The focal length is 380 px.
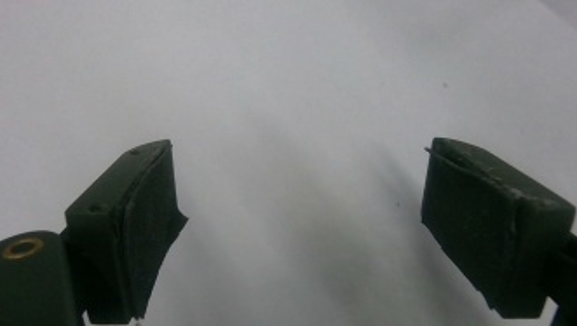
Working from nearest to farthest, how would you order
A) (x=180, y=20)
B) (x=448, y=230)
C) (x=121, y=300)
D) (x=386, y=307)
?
(x=121, y=300)
(x=448, y=230)
(x=386, y=307)
(x=180, y=20)

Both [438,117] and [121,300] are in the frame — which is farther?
[438,117]

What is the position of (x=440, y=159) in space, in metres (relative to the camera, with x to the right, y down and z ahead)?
(0.037, -0.001, 0.093)

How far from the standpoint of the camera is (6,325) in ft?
0.164

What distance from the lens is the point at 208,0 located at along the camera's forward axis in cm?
15.0

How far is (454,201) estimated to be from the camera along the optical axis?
8.9 cm

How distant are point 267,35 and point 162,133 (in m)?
0.053

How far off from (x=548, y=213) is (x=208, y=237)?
9.5 cm

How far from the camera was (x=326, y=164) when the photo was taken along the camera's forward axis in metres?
0.127

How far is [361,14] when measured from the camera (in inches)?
5.45

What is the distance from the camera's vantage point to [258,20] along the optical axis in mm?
144

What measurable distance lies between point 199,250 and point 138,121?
2.16 inches

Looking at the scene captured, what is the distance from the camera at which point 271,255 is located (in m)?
0.122

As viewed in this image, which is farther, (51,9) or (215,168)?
(51,9)

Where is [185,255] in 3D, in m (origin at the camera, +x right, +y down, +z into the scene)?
(-0.035, 0.031, 0.126)

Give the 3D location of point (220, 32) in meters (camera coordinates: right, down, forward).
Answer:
(-0.026, -0.050, 0.146)

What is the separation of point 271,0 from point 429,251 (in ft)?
0.347

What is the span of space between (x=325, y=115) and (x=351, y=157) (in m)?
0.017

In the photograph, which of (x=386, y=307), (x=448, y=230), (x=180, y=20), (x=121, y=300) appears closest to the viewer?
(x=121, y=300)

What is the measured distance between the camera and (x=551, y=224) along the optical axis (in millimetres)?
69

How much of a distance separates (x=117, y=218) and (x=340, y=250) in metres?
0.072

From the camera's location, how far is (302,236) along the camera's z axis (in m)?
0.122

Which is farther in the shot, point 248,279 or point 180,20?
point 180,20
